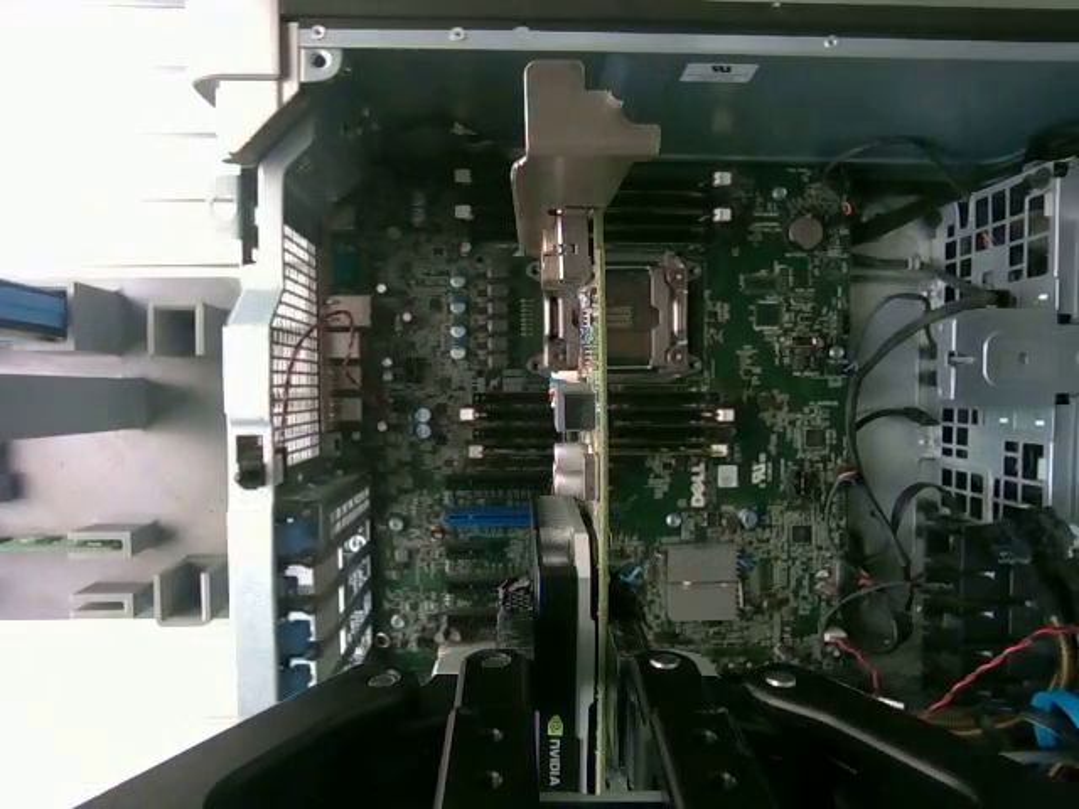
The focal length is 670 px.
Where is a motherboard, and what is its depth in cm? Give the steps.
Location: (720, 341)
Edges: (331, 413), (840, 404)
Apparent size = √((840 - 331)² + (413 - 404)²) = 509 px
Physical size ≈ 30.0 cm
Depth = focal length · physical size / apparent size = 670 · 30.0 / 509 = 39.5 cm
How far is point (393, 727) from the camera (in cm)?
9.4
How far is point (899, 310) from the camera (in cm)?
40.9
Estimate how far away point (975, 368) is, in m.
0.32
